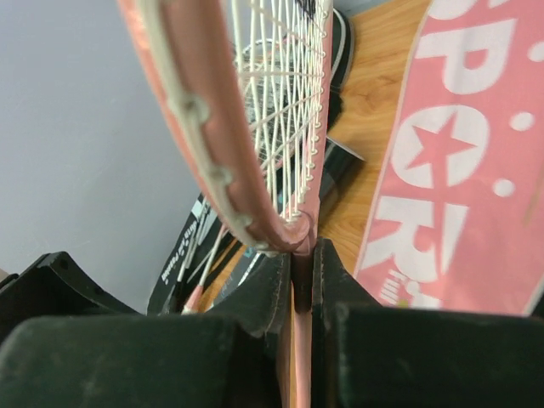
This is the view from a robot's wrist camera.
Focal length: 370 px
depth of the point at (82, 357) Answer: 33 millimetres
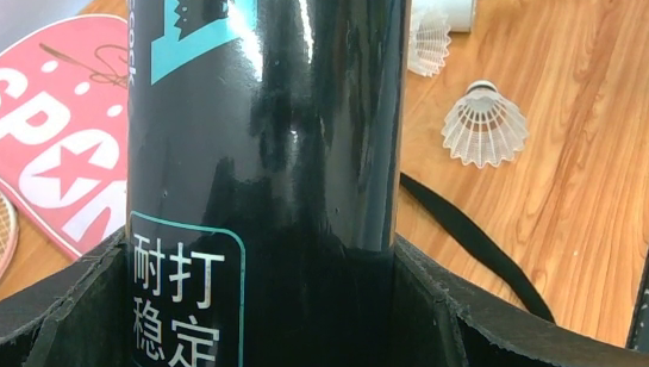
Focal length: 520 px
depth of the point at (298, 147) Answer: 91 millimetres
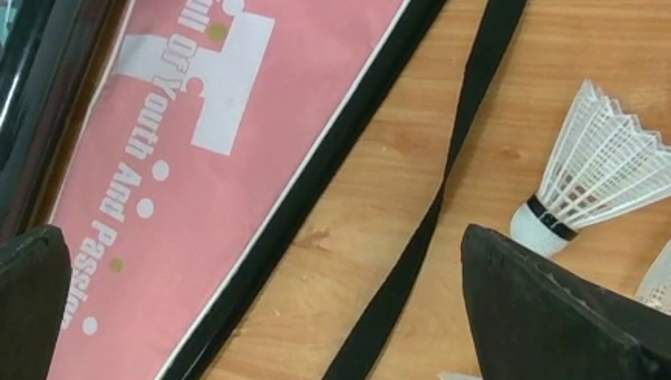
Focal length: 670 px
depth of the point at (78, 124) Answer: 410 millimetres
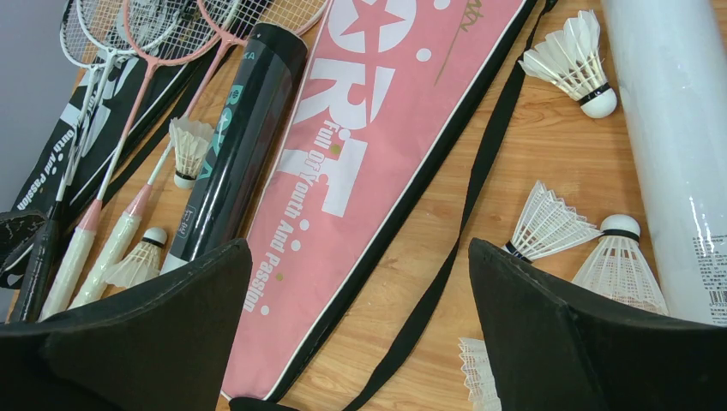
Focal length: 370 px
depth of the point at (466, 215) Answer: 349 millimetres
